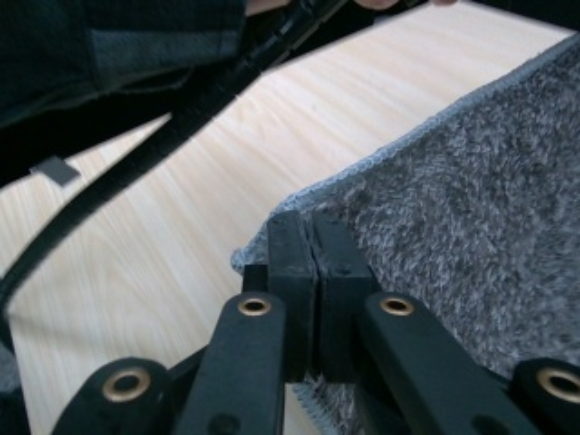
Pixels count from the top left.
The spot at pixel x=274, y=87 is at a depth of 0.422 m.
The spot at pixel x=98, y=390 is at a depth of 0.053 m.
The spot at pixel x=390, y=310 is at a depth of 0.071 m.
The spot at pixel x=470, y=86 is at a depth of 0.392 m.
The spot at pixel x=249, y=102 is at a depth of 0.408 m.
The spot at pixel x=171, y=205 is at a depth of 0.314 m.
